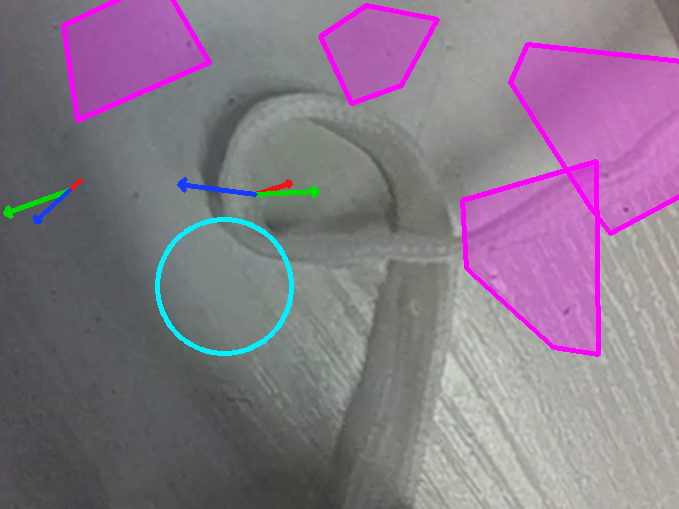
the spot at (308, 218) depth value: 9.7 cm
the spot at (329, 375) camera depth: 9.9 cm
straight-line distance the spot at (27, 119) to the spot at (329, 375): 5.7 cm
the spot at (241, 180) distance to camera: 9.5 cm
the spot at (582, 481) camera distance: 10.7 cm
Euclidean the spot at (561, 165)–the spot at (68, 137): 7.3 cm
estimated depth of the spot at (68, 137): 9.1 cm
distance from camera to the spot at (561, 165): 10.3 cm
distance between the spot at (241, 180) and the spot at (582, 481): 7.4 cm
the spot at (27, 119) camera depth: 9.0 cm
